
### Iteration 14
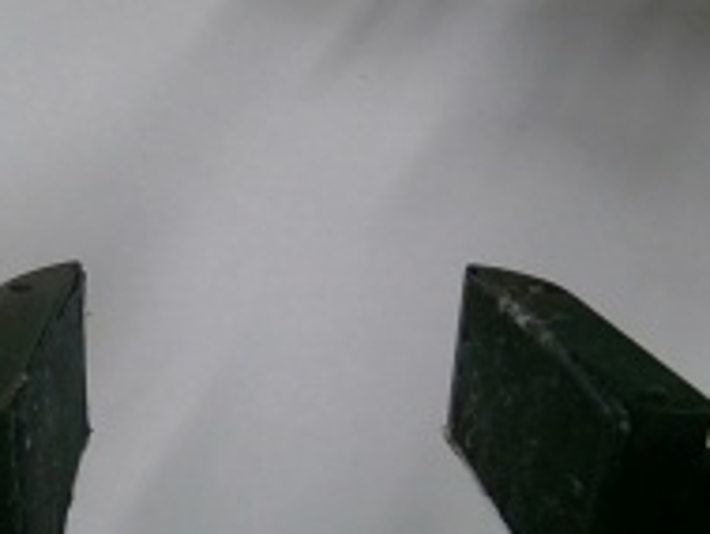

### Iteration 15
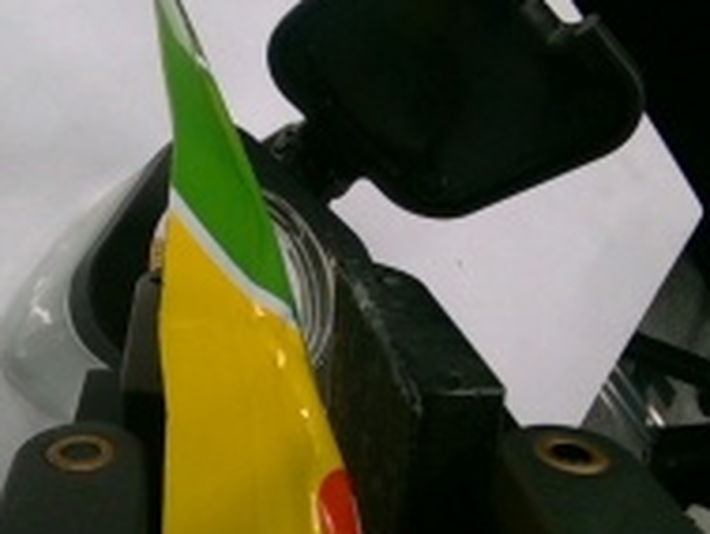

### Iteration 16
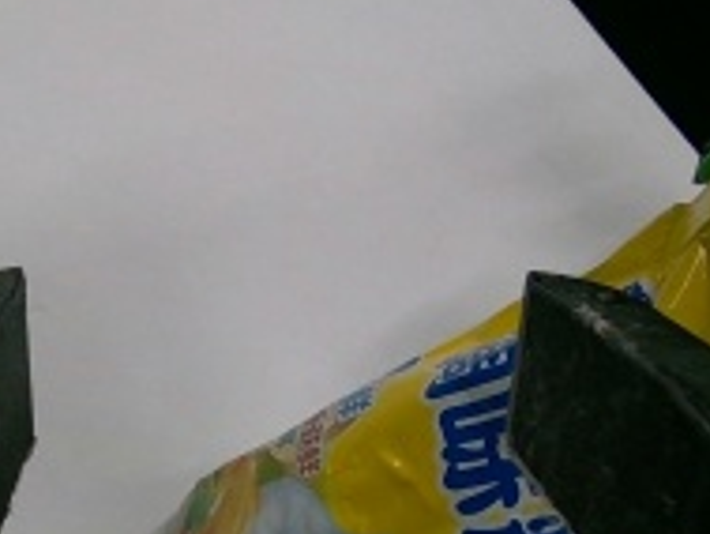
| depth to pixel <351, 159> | 16 inches |
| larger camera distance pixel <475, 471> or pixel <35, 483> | pixel <35, 483> |
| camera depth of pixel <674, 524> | 3 inches |
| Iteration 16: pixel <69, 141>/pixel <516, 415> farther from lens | pixel <69, 141> |
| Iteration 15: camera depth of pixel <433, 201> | 9 inches |
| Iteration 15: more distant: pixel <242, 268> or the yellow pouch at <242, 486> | pixel <242, 268> |
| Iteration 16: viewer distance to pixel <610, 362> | 4 inches |
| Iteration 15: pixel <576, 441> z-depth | 3 inches |
